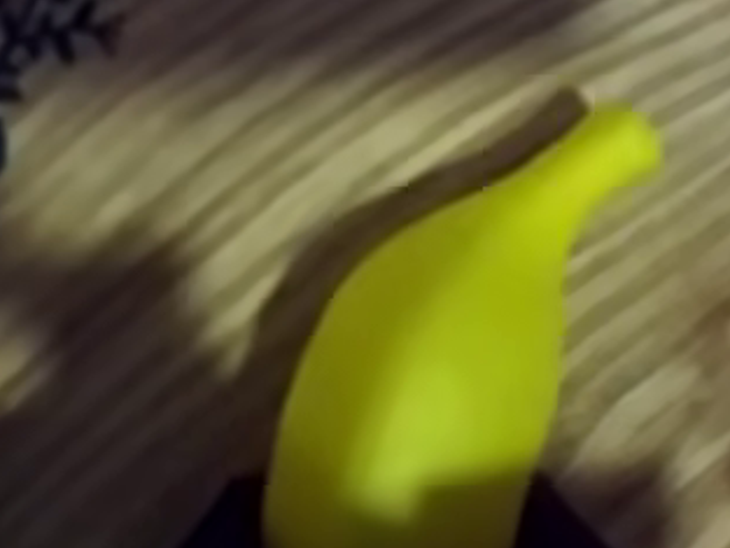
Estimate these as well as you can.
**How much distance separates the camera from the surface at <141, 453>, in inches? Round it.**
I'd say 5 inches.

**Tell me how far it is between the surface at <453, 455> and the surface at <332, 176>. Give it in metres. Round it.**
Approximately 0.04 metres.

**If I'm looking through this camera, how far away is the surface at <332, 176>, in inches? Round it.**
It's 5 inches away.

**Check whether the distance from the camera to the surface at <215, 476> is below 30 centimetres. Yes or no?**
yes

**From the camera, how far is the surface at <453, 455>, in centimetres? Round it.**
Maybe 11 centimetres.

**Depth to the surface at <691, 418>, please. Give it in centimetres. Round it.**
The surface at <691, 418> sits about 15 centimetres away.

